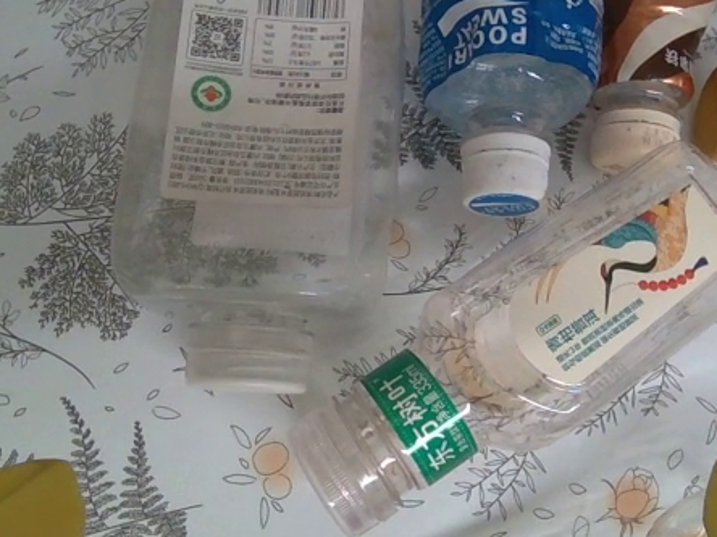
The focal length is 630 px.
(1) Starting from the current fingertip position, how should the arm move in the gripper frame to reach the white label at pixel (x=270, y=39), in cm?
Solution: 3.9 cm left, 4.6 cm up, 14.9 cm forward.
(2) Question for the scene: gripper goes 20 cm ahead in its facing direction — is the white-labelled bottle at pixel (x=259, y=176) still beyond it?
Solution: No.
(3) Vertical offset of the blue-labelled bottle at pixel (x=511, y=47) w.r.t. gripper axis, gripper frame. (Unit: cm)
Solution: 4.4 cm up.
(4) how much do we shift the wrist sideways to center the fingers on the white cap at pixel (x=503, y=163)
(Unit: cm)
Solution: 3.8 cm right.
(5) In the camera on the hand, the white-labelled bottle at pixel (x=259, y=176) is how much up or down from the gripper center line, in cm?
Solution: 0.9 cm up.
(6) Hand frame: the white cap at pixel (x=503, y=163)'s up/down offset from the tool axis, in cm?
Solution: 0.8 cm up.
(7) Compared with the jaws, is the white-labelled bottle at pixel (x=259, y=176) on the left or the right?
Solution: Left.
